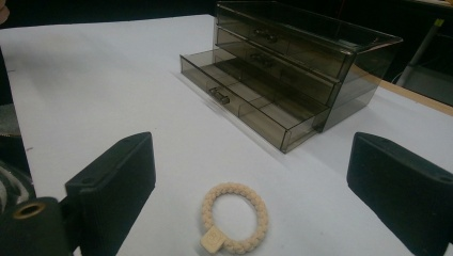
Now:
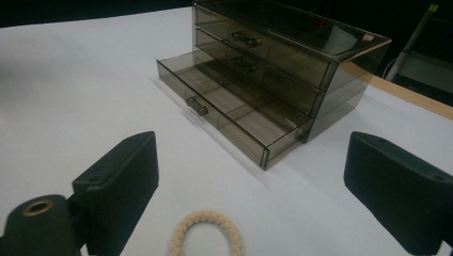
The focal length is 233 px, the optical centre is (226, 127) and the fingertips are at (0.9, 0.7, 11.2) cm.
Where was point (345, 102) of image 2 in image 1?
[355, 99]
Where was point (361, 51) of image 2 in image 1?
[376, 46]
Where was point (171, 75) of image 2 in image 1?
[194, 68]
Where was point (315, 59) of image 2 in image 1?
[332, 51]
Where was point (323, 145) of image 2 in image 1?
[338, 136]
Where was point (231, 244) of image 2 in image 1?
[256, 212]
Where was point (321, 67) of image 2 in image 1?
[338, 59]
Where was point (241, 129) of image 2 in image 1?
[265, 114]
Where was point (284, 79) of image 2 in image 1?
[303, 72]
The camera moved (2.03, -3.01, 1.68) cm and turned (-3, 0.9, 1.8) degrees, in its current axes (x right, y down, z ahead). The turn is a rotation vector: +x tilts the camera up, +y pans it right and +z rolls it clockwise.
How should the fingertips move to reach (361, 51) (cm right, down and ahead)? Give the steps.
Match in image 1: (376, 46)
Lens distortion: small
Without the rotation = (376, 46) rotated by (3, -0.9, -1.8) degrees = (371, 28)
Shift in y = 28 - 51 = -23 px
Pixels from centre = 28 - 127 = -99 px
Depth = (focal length * move down - pixels from centre * move ahead) / shift = (233 * (-3.01) - (-99) * 1.68) / (-23) = (-701.33 - (-166.32)) / (-23) = -535.01 / (-23) = 23.3 cm
Right of the camera ≈ 13.7 cm
Down from the camera ≈ -7.7 cm
From the fingertips = (right, down, depth) - fingertips = (13.7, -7.7, 23.3) - (0.9, 0.7, 11.2) = (12.8, -8.4, 12.1) cm
Between the fingers? no
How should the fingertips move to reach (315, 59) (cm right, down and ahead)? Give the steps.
Match in image 1: (332, 51)
Lens distortion: small
Without the rotation = (332, 51) rotated by (3, -0.9, -1.8) degrees = (327, 35)
Shift in y = 35 - 59 = -24 px
Pixels from centre = 35 - 127 = -92 px
Depth = (focal length * move down - pixels from centre * move ahead) / shift = (233 * (-3.01) - (-92) * 1.68) / (-24) = (-701.33 - (-154.56)) / (-24) = -546.77 / (-24) = 22.8 cm
Right of the camera ≈ 8.8 cm
Down from the camera ≈ -6.8 cm
From the fingertips = (right, down, depth) - fingertips = (8.8, -6.8, 22.8) - (0.9, 0.7, 11.2) = (7.9, -7.5, 11.6) cm
Between the fingers? no
